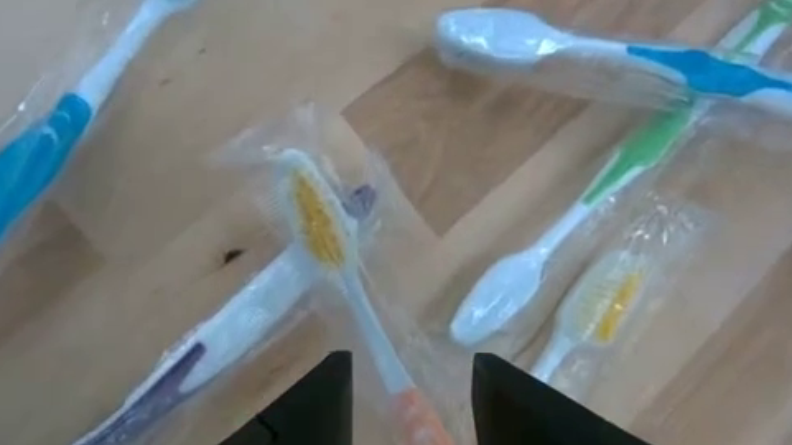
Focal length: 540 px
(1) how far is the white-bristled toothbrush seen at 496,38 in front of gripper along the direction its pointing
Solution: 0.067 m.
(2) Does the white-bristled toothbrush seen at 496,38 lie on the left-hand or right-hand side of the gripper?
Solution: Right.
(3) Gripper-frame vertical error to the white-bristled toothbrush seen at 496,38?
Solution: 0.067 m up.
